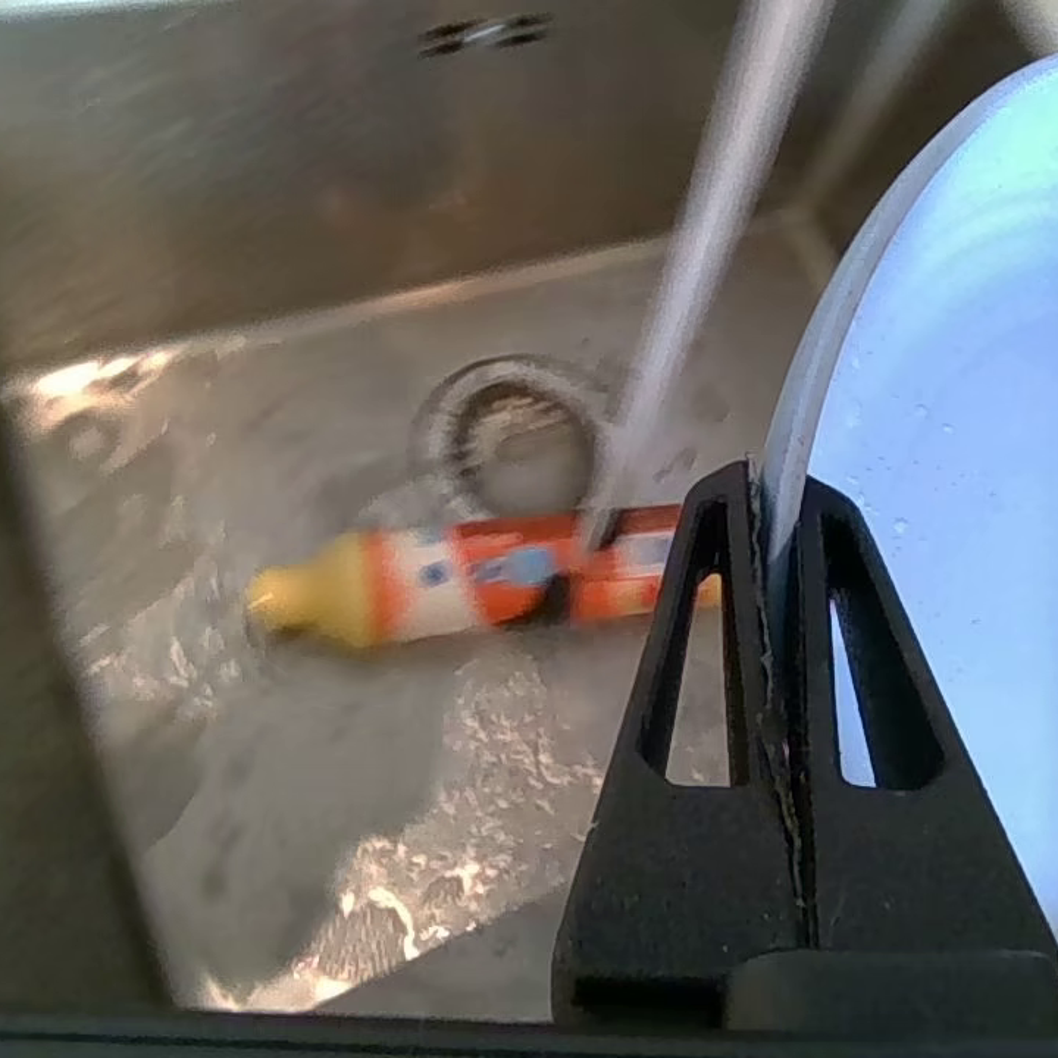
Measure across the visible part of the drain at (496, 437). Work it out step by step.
Physical size ≈ 10.2 cm
Edge pixels: (414, 442), (599, 432)
Apparent size = √((599 - 414)² + (442 - 432)²) = 185 px
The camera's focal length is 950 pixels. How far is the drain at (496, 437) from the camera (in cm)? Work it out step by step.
Depth = focal length · physical size / apparent size = 950 · 10.2 / 185 = 52.4 cm
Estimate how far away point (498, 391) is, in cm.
53.0
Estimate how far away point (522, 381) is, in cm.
53.6
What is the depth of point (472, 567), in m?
0.45
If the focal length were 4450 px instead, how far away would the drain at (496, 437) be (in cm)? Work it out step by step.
Depth = focal length · physical size / apparent size = 4450 · 10.2 / 185 = 245.4 cm
